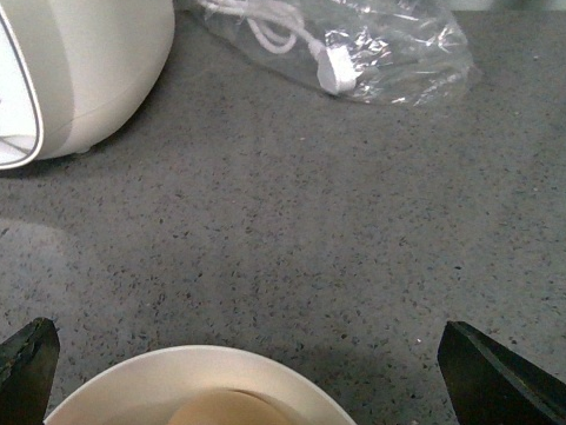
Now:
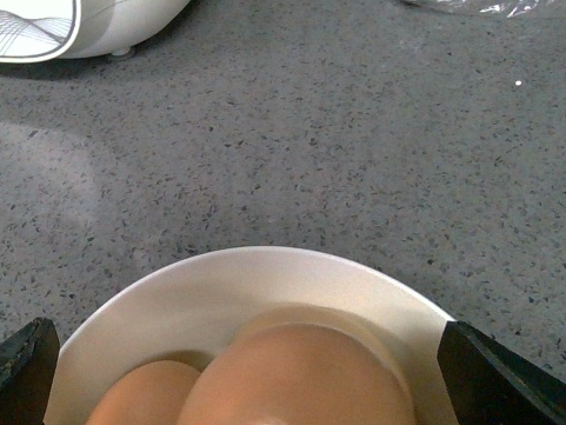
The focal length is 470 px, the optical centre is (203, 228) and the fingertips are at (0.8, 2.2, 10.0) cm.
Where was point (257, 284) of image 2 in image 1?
[191, 375]
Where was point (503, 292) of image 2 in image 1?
[402, 360]
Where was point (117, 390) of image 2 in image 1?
out of view
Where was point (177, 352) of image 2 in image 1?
out of view
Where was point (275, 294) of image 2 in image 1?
[205, 384]
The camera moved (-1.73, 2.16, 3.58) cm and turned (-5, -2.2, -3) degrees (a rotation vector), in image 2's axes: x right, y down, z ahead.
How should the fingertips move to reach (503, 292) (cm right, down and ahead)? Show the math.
Same point in image 1: (402, 360)
Lens distortion: small
Corrected for the turn = (402, 360) rotated by (5, 2.2, 3) degrees = (413, 329)
Parallax in x = 413 − 503 = -90 px
Pixels from centre = 413 − 203 = 210 px
Depth = (focal length × move right − pixels from centre × move ahead) / parallax = (470 × (-1.73) − 210 × 3.58) / (-90) = (-813.1 − 751.8) / (-90) = -1564.9 / (-90) = 17.4 cm
Right of the camera ≈ 11.3 cm
Down from the camera ≈ 2.4 cm
Offset = (right, down, depth) − fingertips = (11.3, 2.4, 17.4) − (0.8, 2.2, 10.0) = (10.5, 0.2, 7.4) cm
Would the fingertips close on that exact spot? no
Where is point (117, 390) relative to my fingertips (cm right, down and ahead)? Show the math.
Same point in image 1: out of view, so can't triangulate
Estimated depth ≈ 11.8 cm
Right of the camera = (x − centre x) × depth / focal length = (117 − 203) × 11.8 / 470 = -2.2 cm
Down from the camera = (y − centre y) × depth / focal length = (390 − 228) × 11.8 / 470 = 4.1 cm
Offset = (right, down, depth) − fingertips = (-2.2, 4.1, 11.8) − (0.8, 2.2, 10.0) = (-3.0, 1.9, 1.8) cm
Would the fingertips close on that exact spot? no
